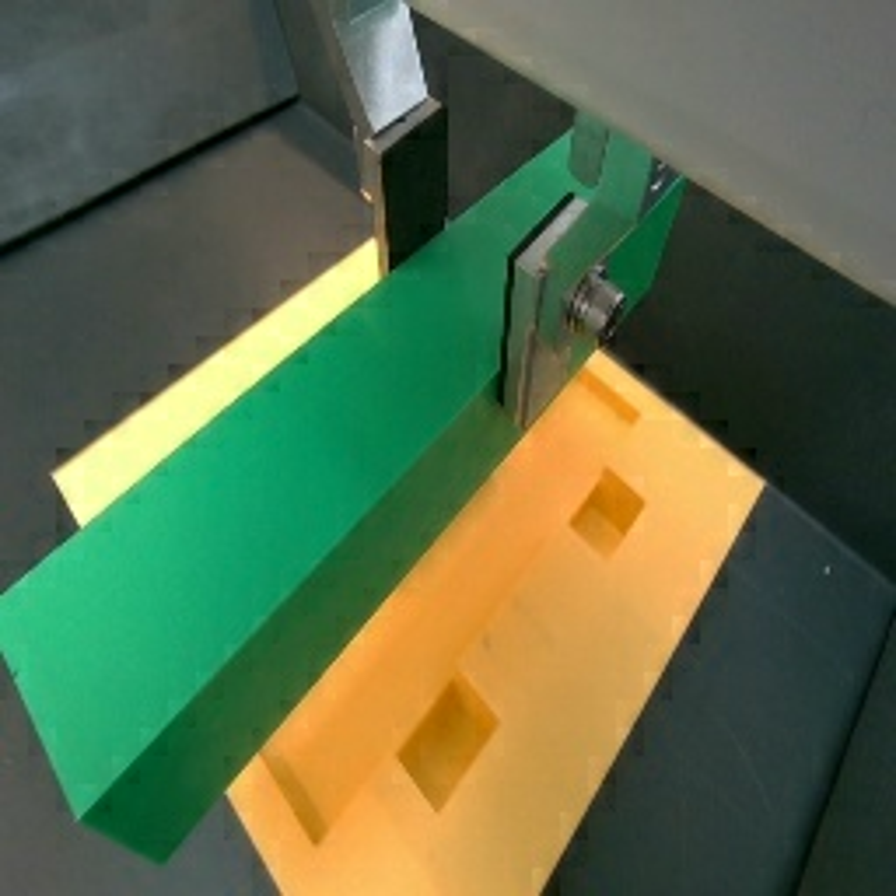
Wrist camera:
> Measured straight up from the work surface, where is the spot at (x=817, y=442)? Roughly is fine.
3 cm.
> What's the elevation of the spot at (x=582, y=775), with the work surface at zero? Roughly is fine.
5 cm.
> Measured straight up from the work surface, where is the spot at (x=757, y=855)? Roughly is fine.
0 cm.
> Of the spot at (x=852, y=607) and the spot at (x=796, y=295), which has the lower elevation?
The spot at (x=852, y=607).
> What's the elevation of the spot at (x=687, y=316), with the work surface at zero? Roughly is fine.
4 cm.
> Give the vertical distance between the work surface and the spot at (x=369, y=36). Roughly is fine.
20 cm.
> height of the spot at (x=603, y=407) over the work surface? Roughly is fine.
4 cm.
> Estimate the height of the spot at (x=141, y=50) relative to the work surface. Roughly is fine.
5 cm.
